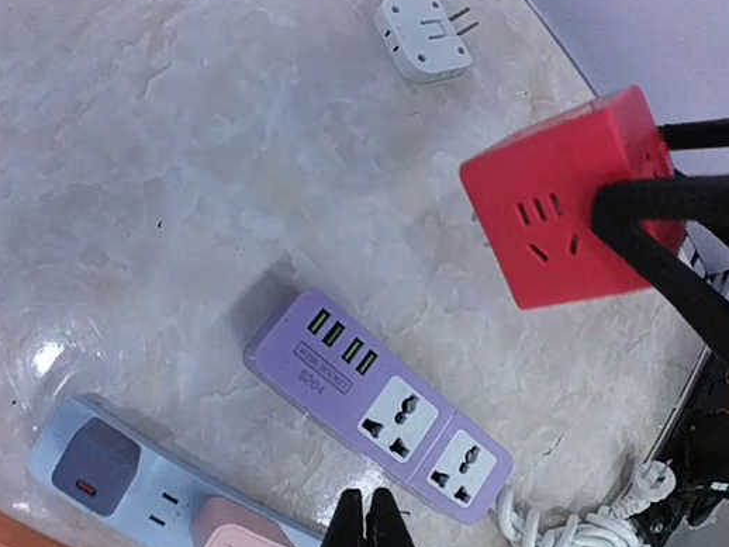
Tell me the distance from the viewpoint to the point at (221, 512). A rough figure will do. The point at (221, 512) sits about 18 cm away.
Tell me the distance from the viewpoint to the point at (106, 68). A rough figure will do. The point at (106, 68) sits about 24 cm away.
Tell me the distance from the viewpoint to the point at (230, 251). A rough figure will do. The point at (230, 251) sits about 25 cm away.
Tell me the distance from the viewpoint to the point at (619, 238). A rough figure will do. The point at (619, 238) sits about 13 cm away.
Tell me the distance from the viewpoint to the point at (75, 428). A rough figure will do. The point at (75, 428) sits about 19 cm away.
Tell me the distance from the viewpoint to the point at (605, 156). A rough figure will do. The point at (605, 156) sits about 13 cm away.
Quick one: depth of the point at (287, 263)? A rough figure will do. The depth is 26 cm.
